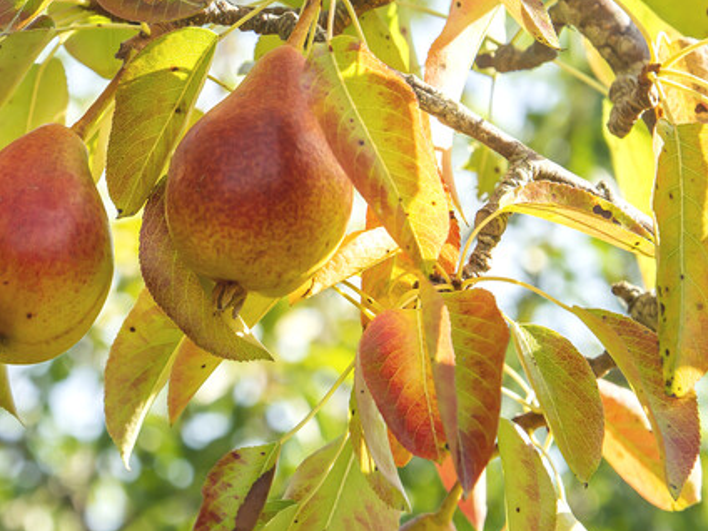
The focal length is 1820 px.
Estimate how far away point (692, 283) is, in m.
0.608
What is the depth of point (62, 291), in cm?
61.1
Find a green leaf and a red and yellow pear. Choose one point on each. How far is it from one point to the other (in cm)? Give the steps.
Green leaf: pixel (697, 246), depth ≈ 61.3 cm
Red and yellow pear: pixel (259, 186), depth ≈ 56.0 cm
Difference across the image ≈ 15.2 cm
Depth difference = 61.3 − 56.0 = 5.3 cm
Distance = √(difference across the image² + depth difference²) = √(15.2² + 5.3²) = 16.1 cm
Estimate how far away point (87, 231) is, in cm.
62.0
